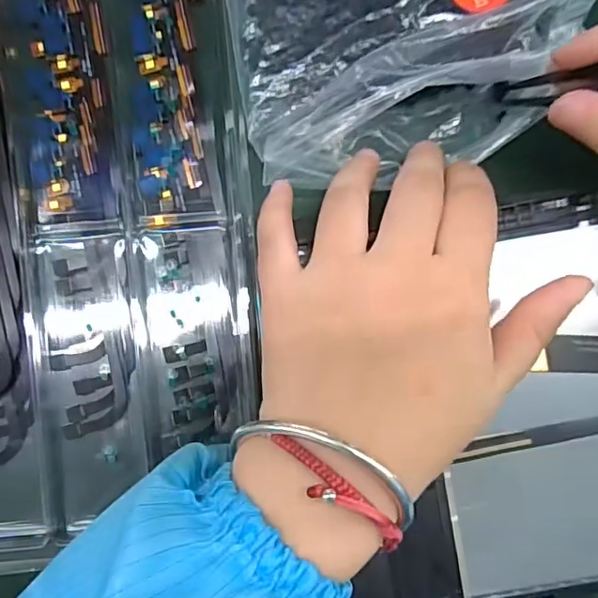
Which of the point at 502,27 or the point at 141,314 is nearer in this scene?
the point at 141,314

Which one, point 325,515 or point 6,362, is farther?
point 6,362

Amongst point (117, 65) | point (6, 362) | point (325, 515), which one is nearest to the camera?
point (325, 515)

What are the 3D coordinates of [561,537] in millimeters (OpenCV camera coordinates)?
(97, 93, 212)

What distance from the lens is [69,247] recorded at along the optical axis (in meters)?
0.208

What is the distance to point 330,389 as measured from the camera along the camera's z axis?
0.529 feet

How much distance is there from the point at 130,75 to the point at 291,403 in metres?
0.152

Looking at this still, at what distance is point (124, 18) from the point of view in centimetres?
22.6

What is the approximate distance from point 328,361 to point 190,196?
0.323ft

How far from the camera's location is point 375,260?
184 mm

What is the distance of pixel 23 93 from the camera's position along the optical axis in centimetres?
21.2

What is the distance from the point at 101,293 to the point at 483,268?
140mm

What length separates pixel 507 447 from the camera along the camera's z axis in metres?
0.207

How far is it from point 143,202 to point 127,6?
0.079 metres

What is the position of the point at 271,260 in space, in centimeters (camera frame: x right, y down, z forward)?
(-1.2, -1.2, 19.2)

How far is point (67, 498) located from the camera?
0.646 ft

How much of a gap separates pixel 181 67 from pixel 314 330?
12.9 cm

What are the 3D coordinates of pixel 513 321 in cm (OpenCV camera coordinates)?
(6.7, 1.0, 18.9)

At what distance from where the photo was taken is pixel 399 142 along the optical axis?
0.781 feet

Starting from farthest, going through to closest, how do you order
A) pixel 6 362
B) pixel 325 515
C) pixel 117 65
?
pixel 117 65 → pixel 6 362 → pixel 325 515

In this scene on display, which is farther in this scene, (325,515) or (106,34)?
(106,34)

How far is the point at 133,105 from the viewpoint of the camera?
0.730 ft

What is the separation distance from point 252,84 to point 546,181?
134 mm
